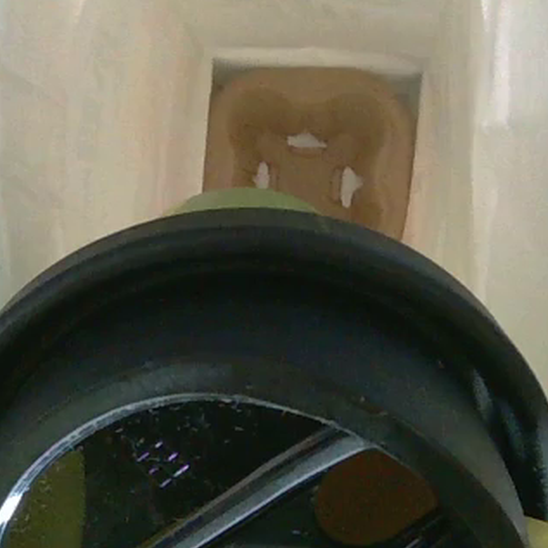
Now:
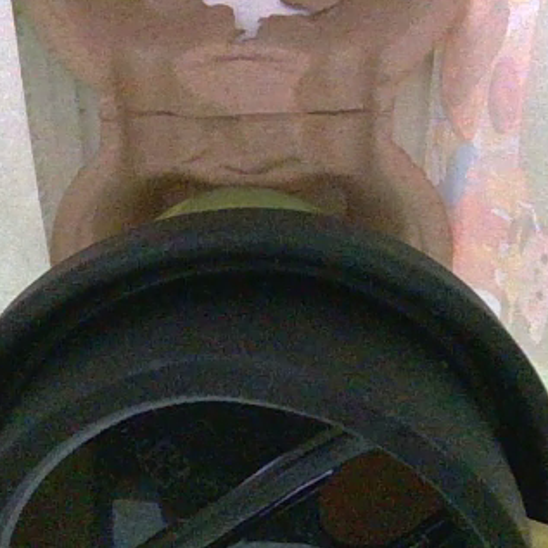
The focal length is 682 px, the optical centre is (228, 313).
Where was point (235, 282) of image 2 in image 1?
moved
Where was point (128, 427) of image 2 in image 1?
on the gripper
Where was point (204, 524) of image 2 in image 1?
moved
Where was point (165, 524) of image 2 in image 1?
moved
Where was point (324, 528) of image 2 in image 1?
moved
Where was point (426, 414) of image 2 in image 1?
on the gripper
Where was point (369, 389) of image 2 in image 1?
on the gripper
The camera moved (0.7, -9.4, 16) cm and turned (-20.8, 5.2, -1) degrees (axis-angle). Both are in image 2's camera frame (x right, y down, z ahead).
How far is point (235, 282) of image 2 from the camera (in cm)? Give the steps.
Match in image 1: it moved, so can't triangulate
Estimated depth ≈ 8.5 cm
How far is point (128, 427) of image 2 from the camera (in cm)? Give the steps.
Match in image 1: it moves with the camera, so can't triangulate
Estimated depth ≈ 7.9 cm
